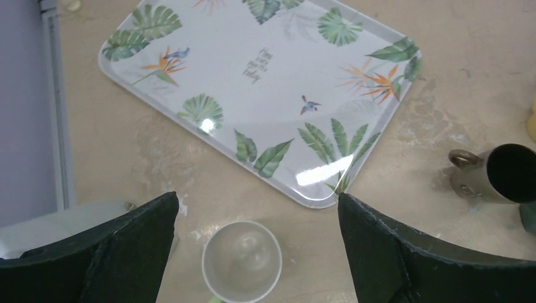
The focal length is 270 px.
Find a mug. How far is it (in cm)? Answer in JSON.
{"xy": [475, 183], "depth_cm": 31.3}
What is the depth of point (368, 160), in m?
0.392
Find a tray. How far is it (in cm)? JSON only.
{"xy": [280, 76], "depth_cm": 42.1}
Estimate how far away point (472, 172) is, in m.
0.315
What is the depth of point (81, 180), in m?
0.405
